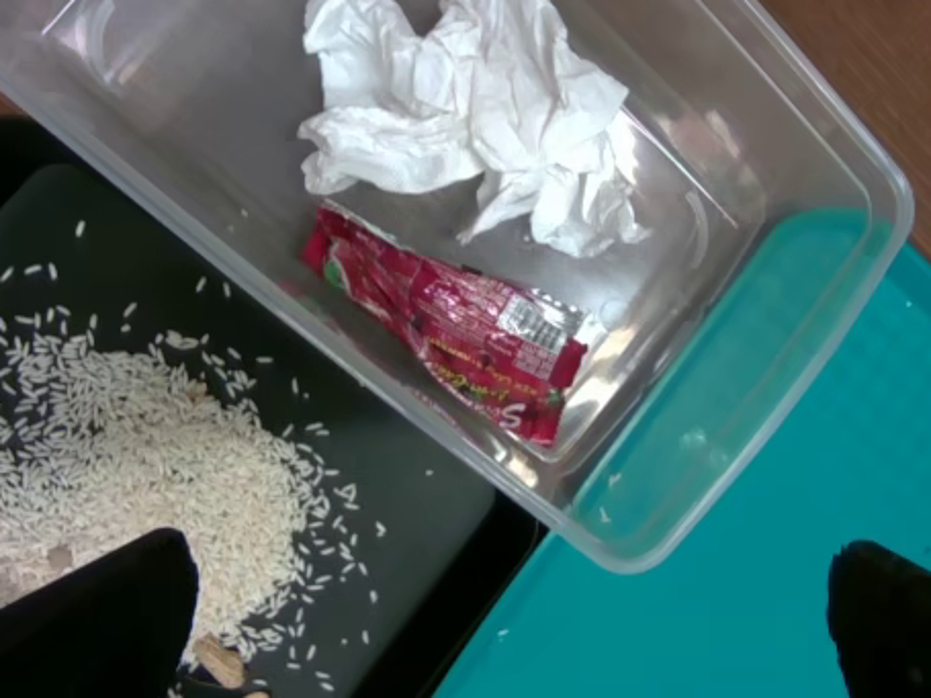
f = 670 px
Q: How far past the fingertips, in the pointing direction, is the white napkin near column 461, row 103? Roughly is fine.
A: 0.20m.
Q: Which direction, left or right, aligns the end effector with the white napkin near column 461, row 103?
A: Left.
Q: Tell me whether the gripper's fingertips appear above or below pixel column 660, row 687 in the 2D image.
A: Above.
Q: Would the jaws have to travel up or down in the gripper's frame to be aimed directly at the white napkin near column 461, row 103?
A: Up.
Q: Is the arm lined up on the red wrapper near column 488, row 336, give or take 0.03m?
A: No.
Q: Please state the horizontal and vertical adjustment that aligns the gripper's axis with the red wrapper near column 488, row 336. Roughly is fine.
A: 0.01m left and 0.06m down.
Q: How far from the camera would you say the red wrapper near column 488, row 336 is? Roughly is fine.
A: 0.30m.
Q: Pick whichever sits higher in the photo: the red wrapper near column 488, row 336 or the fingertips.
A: The red wrapper near column 488, row 336.
